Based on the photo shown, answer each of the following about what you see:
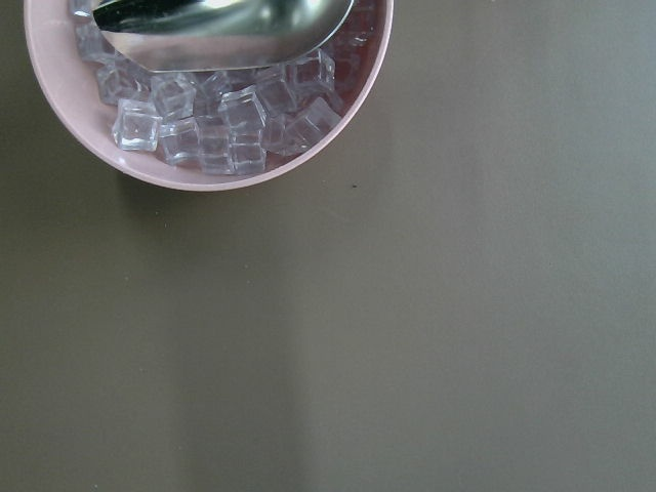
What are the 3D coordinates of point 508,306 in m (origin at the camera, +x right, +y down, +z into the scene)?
(0.129, 0.045, 0.341)

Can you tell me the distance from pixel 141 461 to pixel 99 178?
21.5cm

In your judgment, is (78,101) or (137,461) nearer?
(78,101)

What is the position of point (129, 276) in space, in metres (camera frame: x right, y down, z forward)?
(-0.149, 0.024, 0.354)

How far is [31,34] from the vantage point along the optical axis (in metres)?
0.258

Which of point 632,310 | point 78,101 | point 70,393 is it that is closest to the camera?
point 78,101

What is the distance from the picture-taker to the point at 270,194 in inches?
13.71

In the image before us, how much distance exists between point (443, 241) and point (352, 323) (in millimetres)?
89

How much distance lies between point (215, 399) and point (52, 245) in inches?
6.64

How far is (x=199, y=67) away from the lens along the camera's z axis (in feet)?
0.902

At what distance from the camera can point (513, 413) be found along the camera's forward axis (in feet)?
1.120

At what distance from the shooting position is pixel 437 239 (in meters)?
0.343

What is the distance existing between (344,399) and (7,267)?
0.273 meters

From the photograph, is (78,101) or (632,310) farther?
(632,310)

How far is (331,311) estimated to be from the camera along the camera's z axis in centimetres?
34.7

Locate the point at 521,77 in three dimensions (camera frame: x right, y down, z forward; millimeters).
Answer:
(137, -119, 338)

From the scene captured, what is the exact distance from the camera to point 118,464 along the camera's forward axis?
35.7 cm

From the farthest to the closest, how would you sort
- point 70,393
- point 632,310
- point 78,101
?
point 70,393, point 632,310, point 78,101

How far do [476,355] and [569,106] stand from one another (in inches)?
7.47

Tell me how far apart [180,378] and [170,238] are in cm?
10.5

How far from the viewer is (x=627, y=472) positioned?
338 millimetres

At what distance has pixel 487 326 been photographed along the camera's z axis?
1.120 ft
